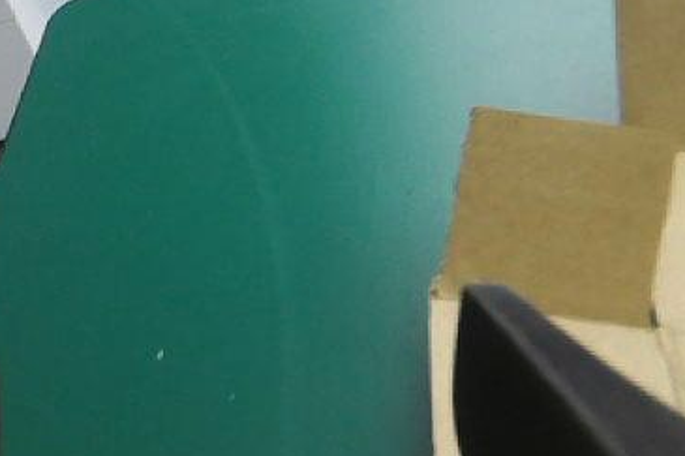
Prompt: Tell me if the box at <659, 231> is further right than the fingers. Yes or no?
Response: Yes.

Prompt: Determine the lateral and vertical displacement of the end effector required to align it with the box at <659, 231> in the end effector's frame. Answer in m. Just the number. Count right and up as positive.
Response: (0.190, -0.113)

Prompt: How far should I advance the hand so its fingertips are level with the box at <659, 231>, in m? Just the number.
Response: 0.250

